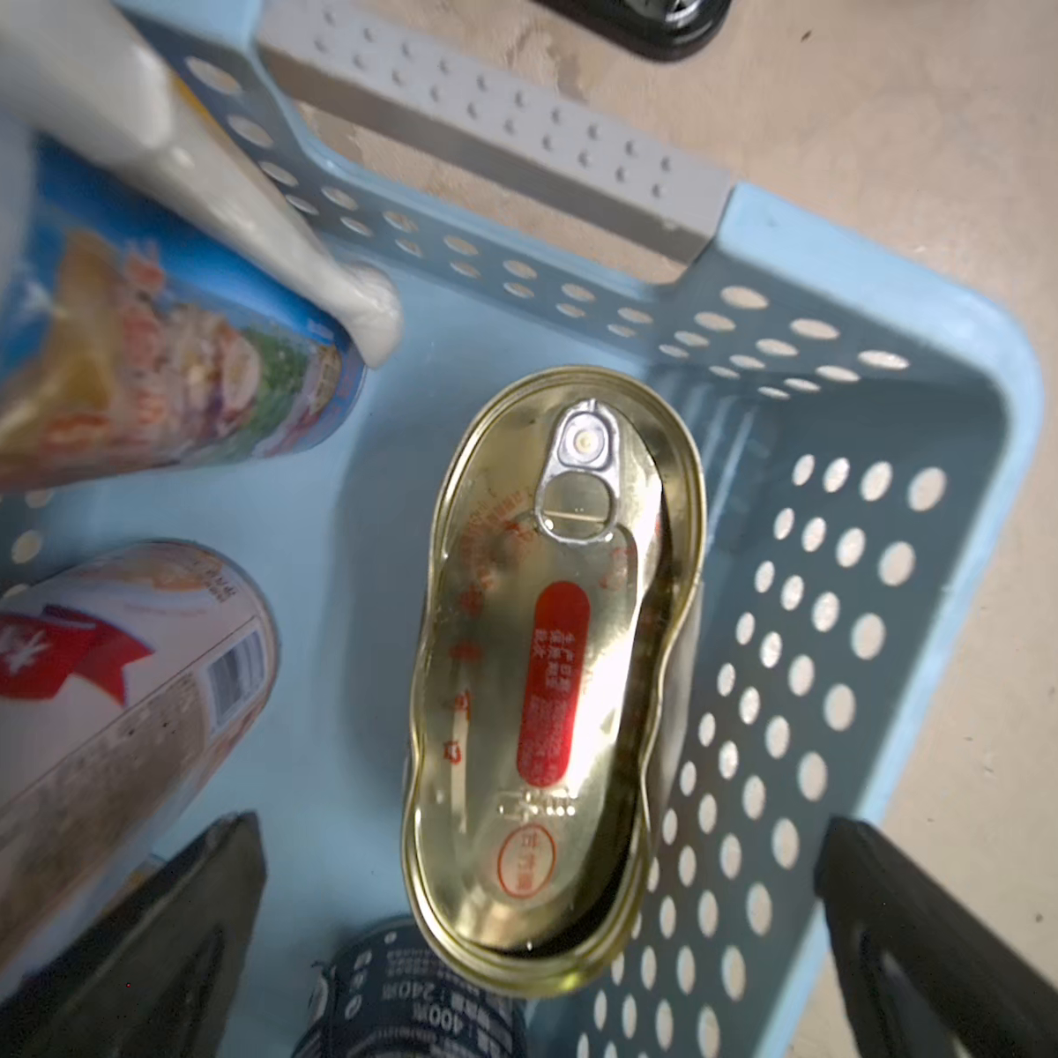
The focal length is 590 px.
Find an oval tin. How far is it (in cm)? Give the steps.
Location: (554, 679)
Opposite edges: (514, 994), (588, 367)
Size in the image = √((588 - 514)² + (994 - 367)²) = 631 px
True size ≈ 12.6 cm
Distance from the camera = focal length × true size / size in the image = 590 × 12.6 / 631 = 11.8 cm
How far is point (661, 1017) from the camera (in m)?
0.148
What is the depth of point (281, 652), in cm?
18.0
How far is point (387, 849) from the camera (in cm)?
18.9
